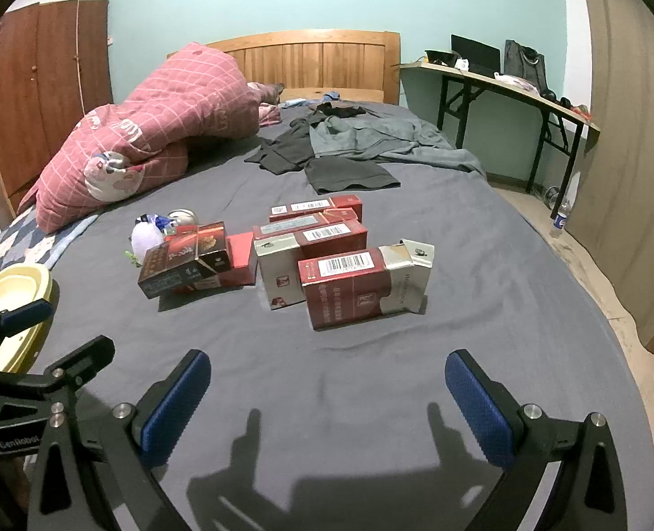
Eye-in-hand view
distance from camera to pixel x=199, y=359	0.096 metres
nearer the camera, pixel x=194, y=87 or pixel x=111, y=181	pixel x=111, y=181
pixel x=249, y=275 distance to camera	0.260 metres
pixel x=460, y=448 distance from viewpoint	0.135 metres
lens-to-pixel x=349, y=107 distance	1.102 metres
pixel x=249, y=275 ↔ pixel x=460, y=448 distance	0.232 metres
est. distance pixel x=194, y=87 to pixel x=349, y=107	0.800 metres
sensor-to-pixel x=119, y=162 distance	0.396 metres
